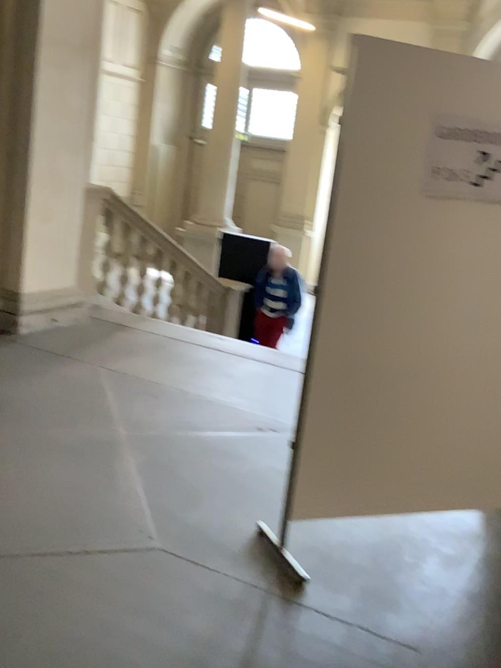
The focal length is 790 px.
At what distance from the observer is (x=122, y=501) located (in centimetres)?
336

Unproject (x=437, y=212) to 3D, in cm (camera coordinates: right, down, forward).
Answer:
(70, -45, 291)

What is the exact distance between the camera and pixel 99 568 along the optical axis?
2841 millimetres

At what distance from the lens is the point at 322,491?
121 inches

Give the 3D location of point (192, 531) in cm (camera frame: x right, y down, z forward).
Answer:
(-23, 78, 318)

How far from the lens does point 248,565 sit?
297 cm

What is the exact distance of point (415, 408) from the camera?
3.12 metres

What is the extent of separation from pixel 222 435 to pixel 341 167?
1.94 metres

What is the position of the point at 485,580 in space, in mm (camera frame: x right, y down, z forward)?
(912, 952, 3059)

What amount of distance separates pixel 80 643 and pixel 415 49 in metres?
2.23

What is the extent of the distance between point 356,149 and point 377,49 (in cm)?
35

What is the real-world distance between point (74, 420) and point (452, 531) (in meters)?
2.01

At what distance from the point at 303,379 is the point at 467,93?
1204 mm

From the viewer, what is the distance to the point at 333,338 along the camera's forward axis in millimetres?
2902

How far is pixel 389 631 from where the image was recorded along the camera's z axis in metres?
2.66

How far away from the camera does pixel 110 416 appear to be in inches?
171

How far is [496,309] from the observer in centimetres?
311
